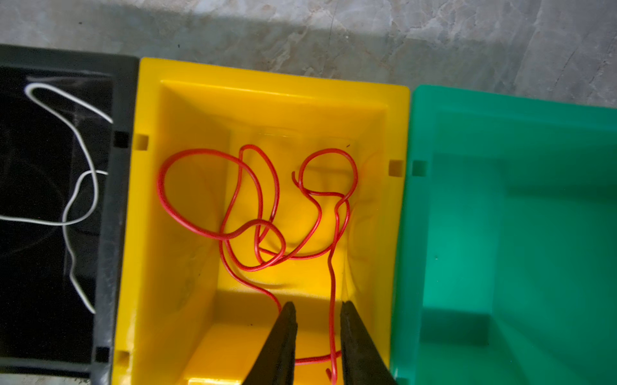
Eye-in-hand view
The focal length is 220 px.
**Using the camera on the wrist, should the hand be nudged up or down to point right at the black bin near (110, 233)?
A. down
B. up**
B

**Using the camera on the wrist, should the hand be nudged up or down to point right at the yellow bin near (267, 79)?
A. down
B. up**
B

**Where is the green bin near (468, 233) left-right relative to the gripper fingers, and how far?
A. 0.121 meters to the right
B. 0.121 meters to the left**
A

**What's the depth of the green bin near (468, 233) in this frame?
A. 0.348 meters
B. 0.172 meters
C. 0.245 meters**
B

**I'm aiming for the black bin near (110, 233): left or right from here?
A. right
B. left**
B

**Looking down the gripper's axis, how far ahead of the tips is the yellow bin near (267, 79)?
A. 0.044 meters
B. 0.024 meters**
A

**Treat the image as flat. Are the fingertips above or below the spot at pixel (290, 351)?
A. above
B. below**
A

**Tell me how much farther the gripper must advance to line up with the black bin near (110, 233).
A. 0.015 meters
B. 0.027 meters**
A

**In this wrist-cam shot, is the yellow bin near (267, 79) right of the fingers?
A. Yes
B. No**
B

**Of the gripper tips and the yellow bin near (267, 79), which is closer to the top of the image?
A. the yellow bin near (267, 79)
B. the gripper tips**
A

